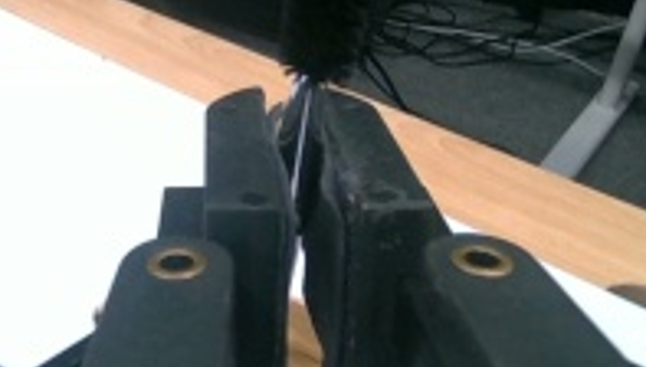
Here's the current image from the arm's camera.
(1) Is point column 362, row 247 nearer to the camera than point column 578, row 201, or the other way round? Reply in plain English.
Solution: Point column 362, row 247 is closer.
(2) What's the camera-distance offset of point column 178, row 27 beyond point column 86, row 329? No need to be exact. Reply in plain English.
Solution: by 250 millimeters
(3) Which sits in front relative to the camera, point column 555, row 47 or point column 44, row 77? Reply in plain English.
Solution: Point column 44, row 77 is closer to the camera.
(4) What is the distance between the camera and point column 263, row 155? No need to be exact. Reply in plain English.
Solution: About 89 millimeters.
